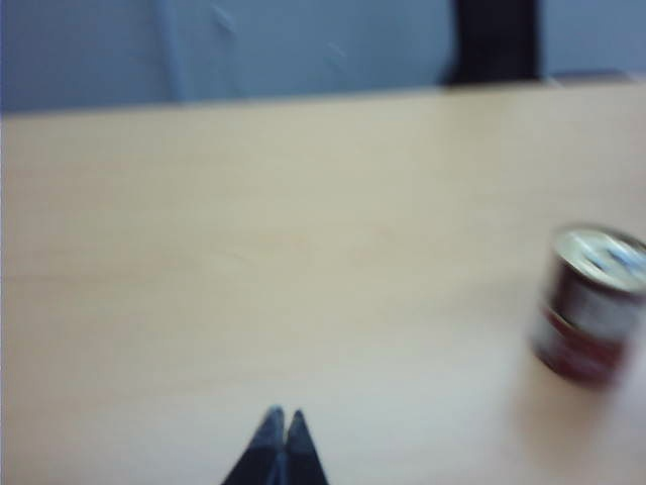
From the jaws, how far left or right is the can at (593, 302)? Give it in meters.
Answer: From here, 0.148m to the right.
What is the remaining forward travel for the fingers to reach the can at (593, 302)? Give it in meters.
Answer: I'd say 0.138m.
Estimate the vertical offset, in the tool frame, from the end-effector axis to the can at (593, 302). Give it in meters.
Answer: Move the gripper 0.068m down.
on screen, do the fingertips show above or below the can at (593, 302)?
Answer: The fingertips appear below the can at (593, 302) in the photo.
